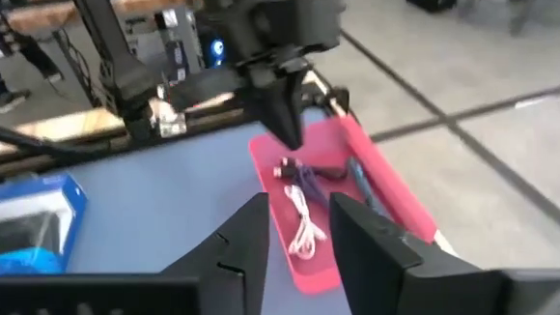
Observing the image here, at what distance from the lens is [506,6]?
10.719 ft

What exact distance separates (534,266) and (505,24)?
2660mm

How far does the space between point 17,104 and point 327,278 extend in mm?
2765

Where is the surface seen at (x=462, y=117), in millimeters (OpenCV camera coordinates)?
(1156, -255, 1998)

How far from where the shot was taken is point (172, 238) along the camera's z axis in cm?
47.2

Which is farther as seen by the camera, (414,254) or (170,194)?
(170,194)

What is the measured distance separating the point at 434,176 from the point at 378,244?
1766mm

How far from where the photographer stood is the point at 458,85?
2281 mm

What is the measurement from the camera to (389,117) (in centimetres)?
204.4

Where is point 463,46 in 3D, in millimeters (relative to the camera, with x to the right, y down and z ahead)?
(1599, -961, 2722)

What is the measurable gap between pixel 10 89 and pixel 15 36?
1.443m

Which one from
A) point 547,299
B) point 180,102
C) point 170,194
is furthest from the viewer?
point 170,194

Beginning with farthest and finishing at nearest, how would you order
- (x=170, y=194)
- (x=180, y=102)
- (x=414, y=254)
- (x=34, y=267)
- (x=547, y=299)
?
(x=170, y=194) > (x=34, y=267) > (x=180, y=102) > (x=414, y=254) > (x=547, y=299)

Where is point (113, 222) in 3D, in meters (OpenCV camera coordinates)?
(-0.268, 0.105, 0.498)

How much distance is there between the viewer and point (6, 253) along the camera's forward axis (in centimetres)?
39.2

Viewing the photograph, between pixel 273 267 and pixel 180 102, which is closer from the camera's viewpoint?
pixel 180 102

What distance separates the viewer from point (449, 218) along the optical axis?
1456mm

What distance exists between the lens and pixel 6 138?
515 millimetres

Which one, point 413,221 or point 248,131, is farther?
point 248,131

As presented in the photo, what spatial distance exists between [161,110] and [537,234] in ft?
5.242

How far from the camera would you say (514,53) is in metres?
2.566

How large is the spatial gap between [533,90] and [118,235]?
2.687 m

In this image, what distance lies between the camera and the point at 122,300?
0.033 m
